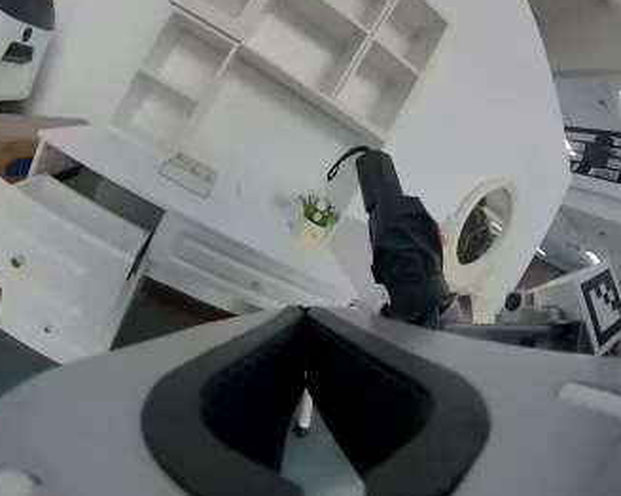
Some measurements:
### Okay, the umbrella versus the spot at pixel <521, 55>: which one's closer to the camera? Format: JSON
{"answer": "umbrella"}

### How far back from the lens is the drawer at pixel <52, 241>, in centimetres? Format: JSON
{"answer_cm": 41.0}

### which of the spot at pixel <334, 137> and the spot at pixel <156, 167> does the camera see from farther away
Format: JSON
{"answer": "spot at pixel <334, 137>"}

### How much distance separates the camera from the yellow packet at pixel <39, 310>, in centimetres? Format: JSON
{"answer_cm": null}

